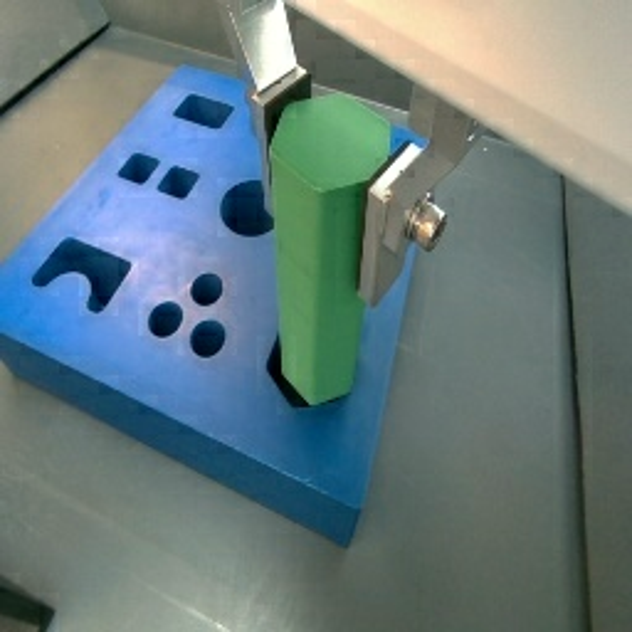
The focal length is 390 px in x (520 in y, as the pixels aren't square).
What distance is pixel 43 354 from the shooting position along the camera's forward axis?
0.200 metres

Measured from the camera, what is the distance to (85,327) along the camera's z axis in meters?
0.207

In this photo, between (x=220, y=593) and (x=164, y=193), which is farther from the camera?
(x=164, y=193)

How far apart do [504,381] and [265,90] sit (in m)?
0.217

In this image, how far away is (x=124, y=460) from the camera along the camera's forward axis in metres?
0.224

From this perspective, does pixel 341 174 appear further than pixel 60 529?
No

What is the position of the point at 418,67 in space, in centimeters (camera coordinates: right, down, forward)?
(2.2, -3.7, 7.6)

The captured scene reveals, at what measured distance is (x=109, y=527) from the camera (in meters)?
0.207

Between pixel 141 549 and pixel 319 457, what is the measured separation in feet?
0.346

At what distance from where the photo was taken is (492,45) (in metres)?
0.065

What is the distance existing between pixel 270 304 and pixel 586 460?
0.200 meters

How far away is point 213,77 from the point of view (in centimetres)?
33.3

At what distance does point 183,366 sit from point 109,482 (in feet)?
0.243

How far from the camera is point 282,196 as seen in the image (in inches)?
4.84

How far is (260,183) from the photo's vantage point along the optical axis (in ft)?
0.889

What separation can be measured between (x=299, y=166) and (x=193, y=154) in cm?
19.3

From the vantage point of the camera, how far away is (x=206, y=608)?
0.625 ft

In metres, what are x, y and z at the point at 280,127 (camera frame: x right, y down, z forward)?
(-0.009, -0.045, 0.123)

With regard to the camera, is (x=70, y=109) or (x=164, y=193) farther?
(x=70, y=109)

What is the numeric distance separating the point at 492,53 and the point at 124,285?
209 mm

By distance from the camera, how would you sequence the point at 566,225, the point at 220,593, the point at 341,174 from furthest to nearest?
the point at 566,225, the point at 220,593, the point at 341,174

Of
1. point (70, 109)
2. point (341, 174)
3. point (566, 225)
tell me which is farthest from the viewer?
point (70, 109)

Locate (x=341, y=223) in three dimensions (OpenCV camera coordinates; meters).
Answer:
(0.010, -0.021, 0.119)
